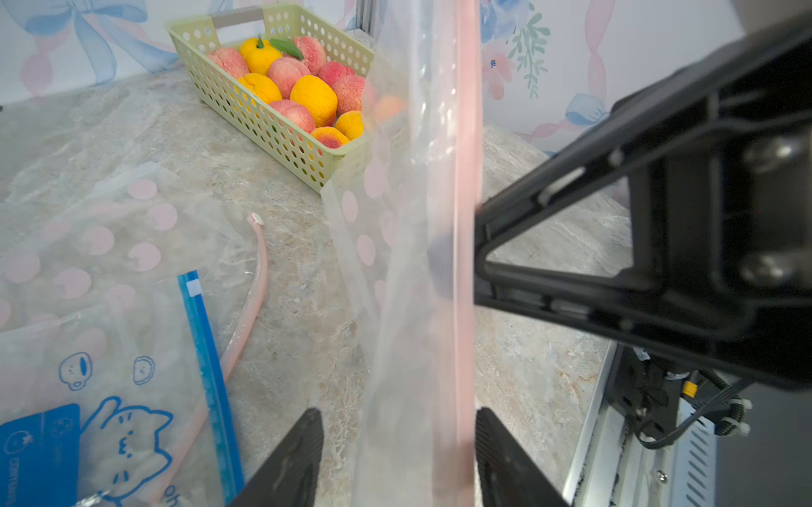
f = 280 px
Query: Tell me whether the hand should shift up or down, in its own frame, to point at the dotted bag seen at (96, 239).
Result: down
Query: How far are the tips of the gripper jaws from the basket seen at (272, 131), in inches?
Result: 13.9 in
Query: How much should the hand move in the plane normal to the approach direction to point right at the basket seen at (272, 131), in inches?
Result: left: 6.1 in, up: 2.4 in
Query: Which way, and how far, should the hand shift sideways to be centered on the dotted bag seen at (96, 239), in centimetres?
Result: left: 29.6 cm
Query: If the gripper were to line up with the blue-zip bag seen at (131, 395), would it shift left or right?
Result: left
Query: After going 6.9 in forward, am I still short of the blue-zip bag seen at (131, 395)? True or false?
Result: false
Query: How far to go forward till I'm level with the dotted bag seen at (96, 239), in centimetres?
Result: 19.3 cm
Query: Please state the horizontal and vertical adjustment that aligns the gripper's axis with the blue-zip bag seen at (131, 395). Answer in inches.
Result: left: 8.2 in, down: 4.0 in
